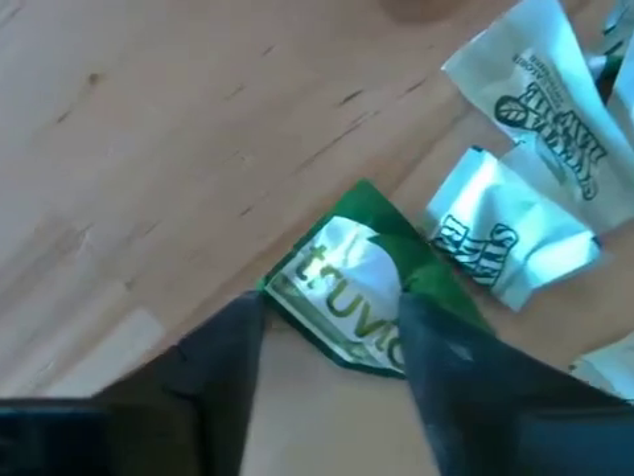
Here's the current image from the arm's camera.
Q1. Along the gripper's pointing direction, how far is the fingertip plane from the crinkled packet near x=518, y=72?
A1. 1.1 cm.

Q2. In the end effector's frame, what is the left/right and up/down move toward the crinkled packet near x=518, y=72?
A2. Right 4.2 cm; up 5.9 cm.

